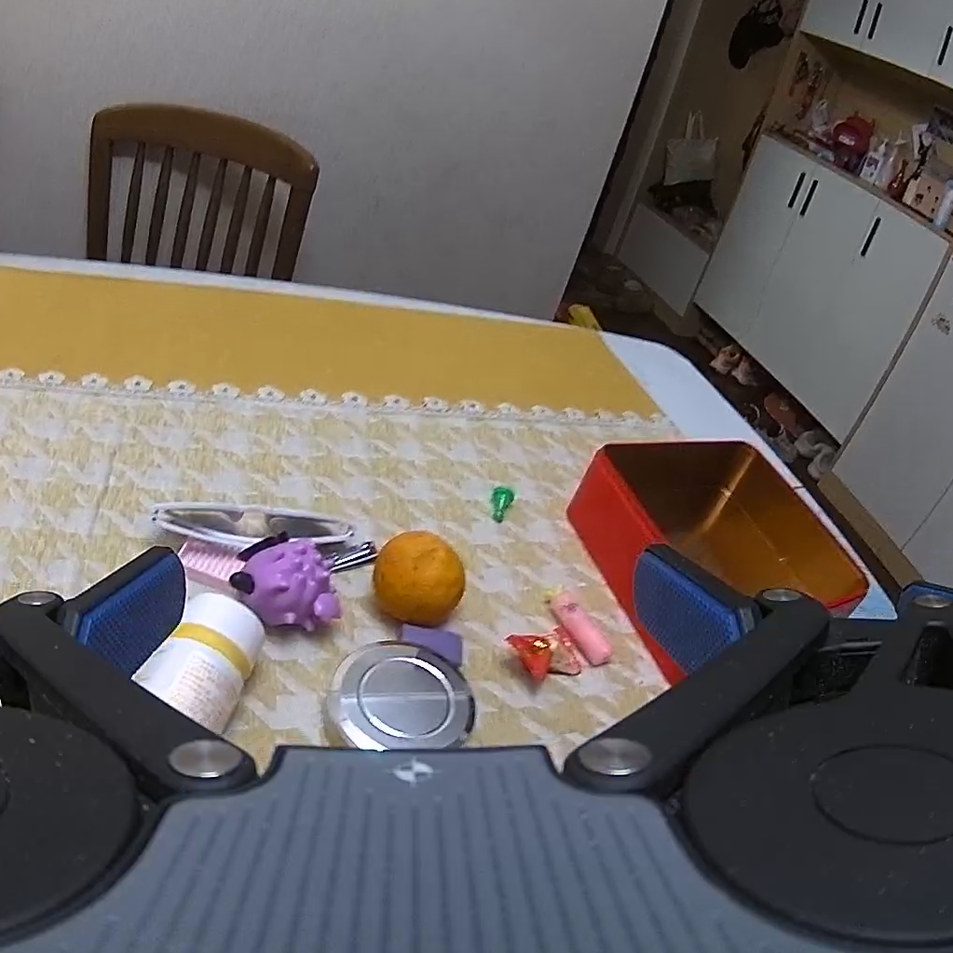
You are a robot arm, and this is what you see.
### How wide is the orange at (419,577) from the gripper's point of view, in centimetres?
5.4 cm

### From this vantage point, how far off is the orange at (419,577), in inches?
14.8 in

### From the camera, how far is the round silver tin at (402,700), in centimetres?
32.7 cm

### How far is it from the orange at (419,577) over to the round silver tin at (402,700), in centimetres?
7.2 cm

